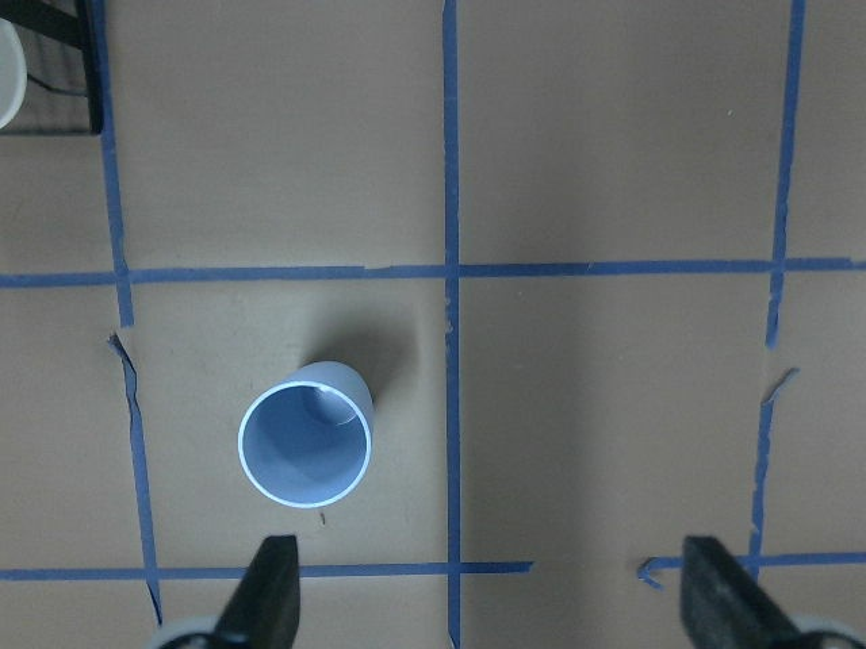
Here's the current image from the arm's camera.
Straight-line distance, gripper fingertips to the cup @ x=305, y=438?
28.5 centimetres
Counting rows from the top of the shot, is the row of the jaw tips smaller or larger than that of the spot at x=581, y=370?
larger
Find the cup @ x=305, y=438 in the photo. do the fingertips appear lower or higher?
lower
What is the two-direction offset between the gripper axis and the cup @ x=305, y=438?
left by 10.2 centimetres, then down by 4.7 centimetres
